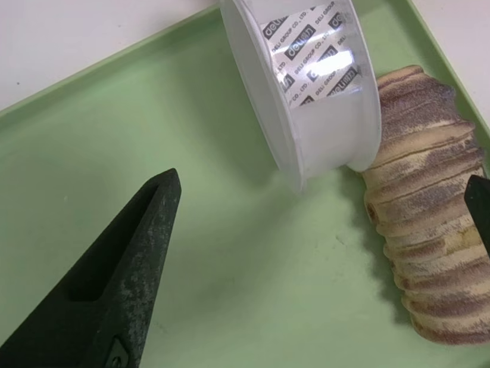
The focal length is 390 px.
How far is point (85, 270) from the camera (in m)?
0.081
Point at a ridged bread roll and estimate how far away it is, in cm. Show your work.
Pixel: (428, 218)
Edges: (402, 69), (456, 344)
Apparent span = sqrt((456 - 402)^2 + (344 - 69)^2) = 280 px
Physical span ≈ 14.5 cm
Depth = focal length * physical span / apparent span = 390 * 14.5 / 280 = 20.2 cm
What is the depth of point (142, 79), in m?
0.226
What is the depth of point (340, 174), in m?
0.230
